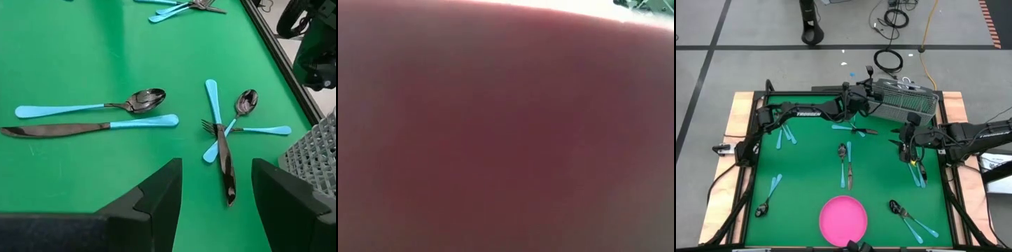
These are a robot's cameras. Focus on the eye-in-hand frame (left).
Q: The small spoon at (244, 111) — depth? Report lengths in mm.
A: 402 mm
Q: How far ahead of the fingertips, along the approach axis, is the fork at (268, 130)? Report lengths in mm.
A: 276 mm
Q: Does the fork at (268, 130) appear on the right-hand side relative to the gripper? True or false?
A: true
